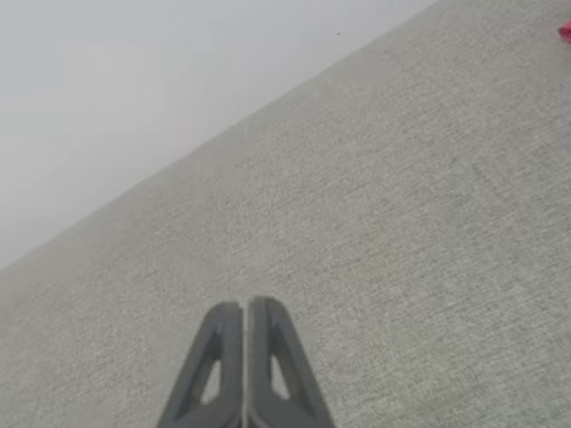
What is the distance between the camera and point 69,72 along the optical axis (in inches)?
21.56

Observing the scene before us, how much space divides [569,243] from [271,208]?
0.142 meters

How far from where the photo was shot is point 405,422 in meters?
0.200

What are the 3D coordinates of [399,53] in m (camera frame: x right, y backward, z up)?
(0.065, -0.371, 0.093)

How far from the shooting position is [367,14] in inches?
23.12

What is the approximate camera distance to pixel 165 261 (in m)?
0.333

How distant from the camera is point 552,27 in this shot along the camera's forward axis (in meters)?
0.313

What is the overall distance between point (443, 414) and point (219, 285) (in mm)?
126

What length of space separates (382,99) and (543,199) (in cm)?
12.7

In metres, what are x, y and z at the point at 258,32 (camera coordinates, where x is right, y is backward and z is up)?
(-0.025, -0.574, 0.166)

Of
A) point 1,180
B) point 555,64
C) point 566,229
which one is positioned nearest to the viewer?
point 566,229

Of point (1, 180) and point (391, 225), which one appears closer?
point (391, 225)

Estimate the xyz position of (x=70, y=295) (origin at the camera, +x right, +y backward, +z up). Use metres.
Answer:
(-0.127, -0.364, -0.049)

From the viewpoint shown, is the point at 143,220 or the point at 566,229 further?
the point at 143,220

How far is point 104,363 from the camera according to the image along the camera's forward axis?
29.5 cm

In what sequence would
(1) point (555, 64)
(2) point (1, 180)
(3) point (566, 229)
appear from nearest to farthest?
(3) point (566, 229) < (1) point (555, 64) < (2) point (1, 180)

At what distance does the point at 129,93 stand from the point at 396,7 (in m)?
0.258

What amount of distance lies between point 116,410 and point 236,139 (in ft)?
0.626

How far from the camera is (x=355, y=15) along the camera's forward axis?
0.586m

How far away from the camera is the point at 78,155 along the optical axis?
576mm

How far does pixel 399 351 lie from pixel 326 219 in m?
0.086

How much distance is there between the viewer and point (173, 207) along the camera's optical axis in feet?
1.241
